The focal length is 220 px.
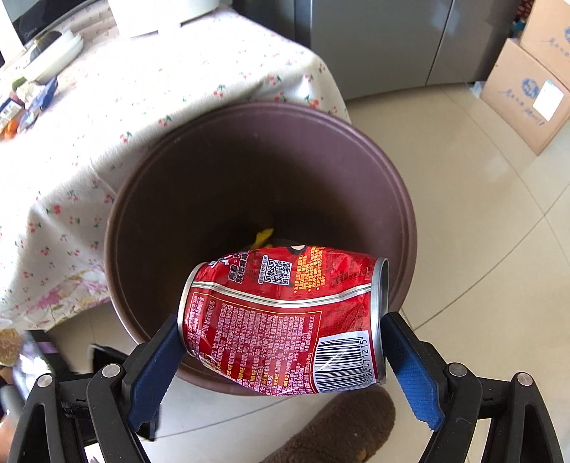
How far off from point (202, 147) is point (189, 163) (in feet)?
0.07

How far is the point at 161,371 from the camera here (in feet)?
0.25

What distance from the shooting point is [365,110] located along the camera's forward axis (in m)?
0.54

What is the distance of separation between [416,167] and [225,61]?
433 mm

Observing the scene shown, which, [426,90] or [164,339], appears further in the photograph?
[426,90]

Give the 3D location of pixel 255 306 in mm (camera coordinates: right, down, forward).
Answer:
(-11, 27, 94)

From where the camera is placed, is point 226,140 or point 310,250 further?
point 226,140

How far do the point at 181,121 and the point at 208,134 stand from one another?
1.28 inches

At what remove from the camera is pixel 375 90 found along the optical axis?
487 mm

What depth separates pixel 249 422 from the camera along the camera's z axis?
332 millimetres

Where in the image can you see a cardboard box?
(527, 89)

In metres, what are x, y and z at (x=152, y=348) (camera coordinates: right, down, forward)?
(-0.051, 0.043, 0.078)

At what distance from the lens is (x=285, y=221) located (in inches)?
14.18

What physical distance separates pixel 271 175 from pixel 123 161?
0.17 m

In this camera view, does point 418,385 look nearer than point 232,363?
Yes

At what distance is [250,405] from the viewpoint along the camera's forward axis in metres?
0.34

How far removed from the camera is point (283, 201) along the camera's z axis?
32.3 centimetres

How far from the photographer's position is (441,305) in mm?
353

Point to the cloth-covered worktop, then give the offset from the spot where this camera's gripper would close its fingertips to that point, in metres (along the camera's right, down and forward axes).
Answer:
[125,117], offset (-0.156, -0.155, 0.053)
